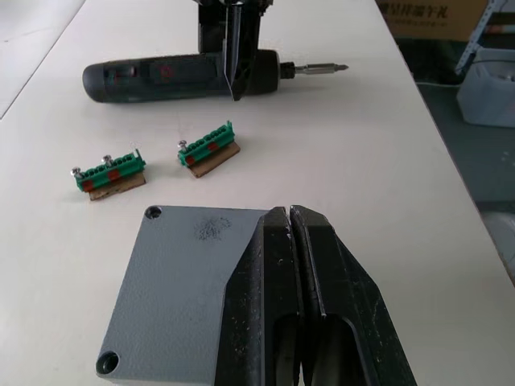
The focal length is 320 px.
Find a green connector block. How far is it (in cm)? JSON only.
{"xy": [219, 138], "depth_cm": 24.3}
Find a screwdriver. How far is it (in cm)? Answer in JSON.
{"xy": [163, 78], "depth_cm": 26.4}
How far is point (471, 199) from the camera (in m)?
0.22
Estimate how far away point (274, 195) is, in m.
0.23
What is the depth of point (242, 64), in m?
0.23
